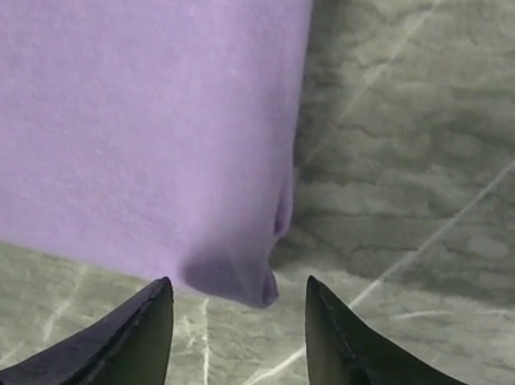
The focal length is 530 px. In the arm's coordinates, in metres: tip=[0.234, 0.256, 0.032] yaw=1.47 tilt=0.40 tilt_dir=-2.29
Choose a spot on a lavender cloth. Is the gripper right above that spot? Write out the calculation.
Lavender cloth: at (64, 83)
Spot straight below the gripper: (247, 274)
Offset right in the image ≈ -0.053 m
Offset up in the image ≈ 0.051 m
Image right, in the arm's axes = (cos(yaw), sin(yaw)) = (cos(1.47), sin(1.47)) = (0.101, 0.995)
Image up, in the arm's axes = (-sin(yaw), cos(yaw)) = (-0.995, 0.101)
Move = offset right · image right + offset up · image up = -0.053 · (0.101, 0.995) + 0.051 · (-0.995, 0.101) = (-0.056, -0.048) m
Goal = tip + move = (0.234, 0.256) + (-0.056, -0.048) = (0.178, 0.208) m
Distance to move = √((-0.056)² + (-0.048)²) = 0.074 m
Lined up (within 0.02 m)? 0.074 ≥ 0.02, so no
